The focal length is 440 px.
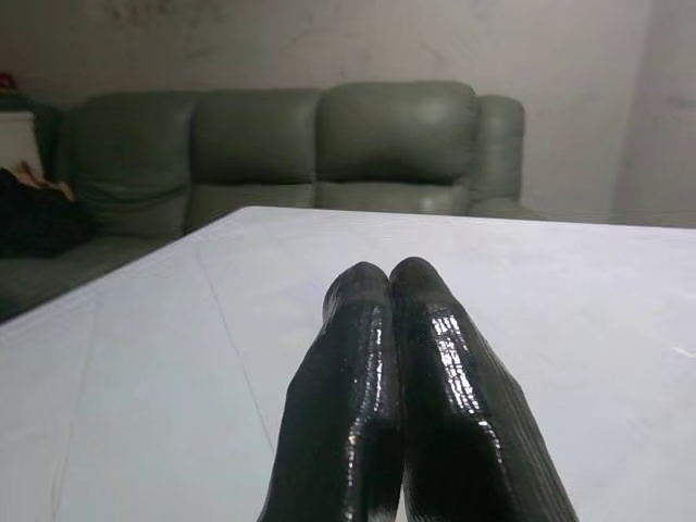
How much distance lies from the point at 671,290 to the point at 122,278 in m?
0.579

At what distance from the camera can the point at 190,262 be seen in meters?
0.536

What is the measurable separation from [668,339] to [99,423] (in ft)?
1.384

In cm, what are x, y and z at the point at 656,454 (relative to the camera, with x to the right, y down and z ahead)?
(16.9, 10.9, 24.0)

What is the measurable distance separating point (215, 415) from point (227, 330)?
11.0cm

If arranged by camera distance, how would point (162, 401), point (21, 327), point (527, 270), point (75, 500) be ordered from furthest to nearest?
point (527, 270) → point (21, 327) → point (162, 401) → point (75, 500)

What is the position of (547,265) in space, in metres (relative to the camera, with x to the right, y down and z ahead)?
(0.230, 0.011, 0.506)

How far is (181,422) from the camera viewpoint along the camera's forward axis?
0.883ft

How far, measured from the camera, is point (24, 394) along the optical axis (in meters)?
0.298

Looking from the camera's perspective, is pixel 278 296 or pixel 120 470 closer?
pixel 120 470

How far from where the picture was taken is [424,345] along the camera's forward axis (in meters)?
0.067

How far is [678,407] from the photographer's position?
0.908 feet

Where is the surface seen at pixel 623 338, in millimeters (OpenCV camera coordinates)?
(223, 67, 354)

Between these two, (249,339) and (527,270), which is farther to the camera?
(527,270)

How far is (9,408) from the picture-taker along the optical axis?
0.285 metres

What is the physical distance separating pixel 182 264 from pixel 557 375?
16.48 inches

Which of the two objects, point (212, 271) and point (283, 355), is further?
point (212, 271)

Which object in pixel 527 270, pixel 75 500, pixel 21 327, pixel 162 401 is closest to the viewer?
pixel 75 500

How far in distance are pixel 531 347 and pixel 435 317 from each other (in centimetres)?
30.7

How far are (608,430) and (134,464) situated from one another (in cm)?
27.2

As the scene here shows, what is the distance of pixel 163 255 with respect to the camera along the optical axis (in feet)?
1.850

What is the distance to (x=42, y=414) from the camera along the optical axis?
27.8 cm

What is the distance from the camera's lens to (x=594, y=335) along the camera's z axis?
0.360m
